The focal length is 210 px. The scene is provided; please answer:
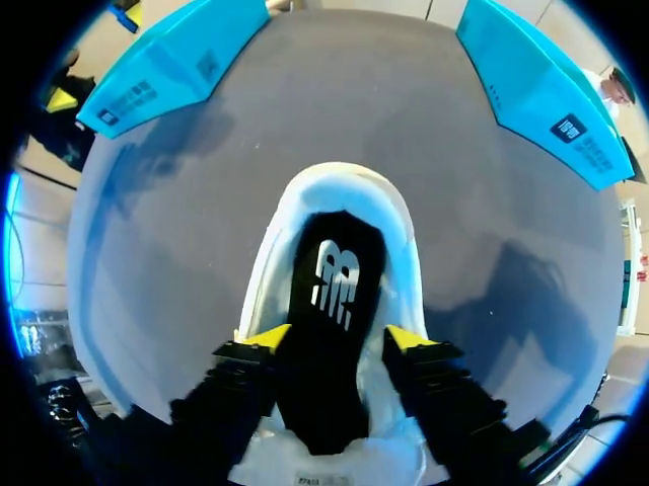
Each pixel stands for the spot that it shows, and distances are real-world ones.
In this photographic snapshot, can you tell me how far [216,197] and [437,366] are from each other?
0.23 metres

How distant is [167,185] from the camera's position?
7.79 inches

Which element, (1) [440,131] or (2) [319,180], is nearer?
(2) [319,180]

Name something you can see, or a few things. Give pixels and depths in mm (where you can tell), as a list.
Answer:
- white shoe (340, 184): 70 mm
- black insole (330, 396)

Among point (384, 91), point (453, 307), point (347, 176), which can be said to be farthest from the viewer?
point (384, 91)

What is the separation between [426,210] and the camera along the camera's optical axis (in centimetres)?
18.5

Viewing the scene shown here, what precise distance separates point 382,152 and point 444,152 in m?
0.07

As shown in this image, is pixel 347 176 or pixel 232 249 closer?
pixel 347 176

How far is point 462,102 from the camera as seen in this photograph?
7.76 inches

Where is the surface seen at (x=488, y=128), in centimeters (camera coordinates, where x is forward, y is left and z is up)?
(19.3, -19.3, 15.7)

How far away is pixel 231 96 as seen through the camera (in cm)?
20.7

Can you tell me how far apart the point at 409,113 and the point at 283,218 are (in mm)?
202

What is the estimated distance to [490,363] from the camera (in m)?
0.17

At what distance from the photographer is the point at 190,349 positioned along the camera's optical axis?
7.05 inches

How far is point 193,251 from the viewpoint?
189 mm

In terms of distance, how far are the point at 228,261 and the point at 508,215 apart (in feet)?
0.99

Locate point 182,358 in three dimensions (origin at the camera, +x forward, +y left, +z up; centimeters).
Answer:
(17.8, 18.7, -13.1)

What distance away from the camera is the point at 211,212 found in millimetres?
192
